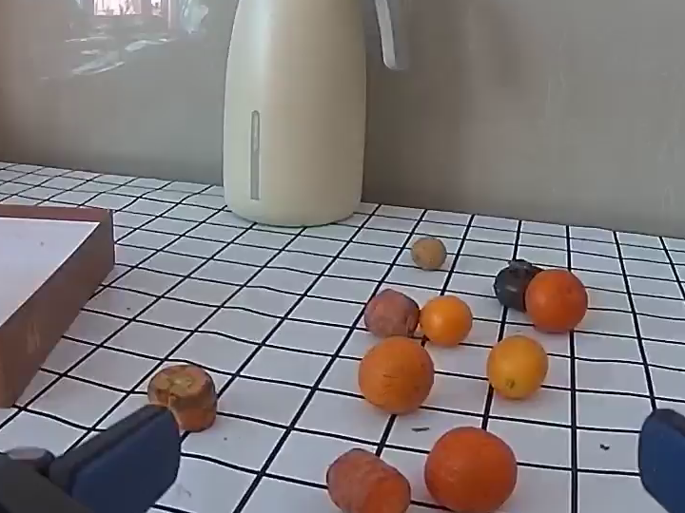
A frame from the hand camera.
1. To help someone find the dark fruit located at 511,284, should I tell them to look left of the small brown fruit located at 389,311 in the image?
no
2. For someone opposite the camera, to bring the small brown fruit located at 389,311 closer to the dark fruit located at 511,284, should I say move it to your right or left?
left
3. Rotating the picture 90 degrees counterclockwise, which would sit farther left, the small orange located at 516,366 or the dark fruit located at 511,284?
the dark fruit
4. Which side of the photo, top or bottom, should a crop start from so that the dark fruit located at 511,284 disappears before the small orange located at 516,366?
top
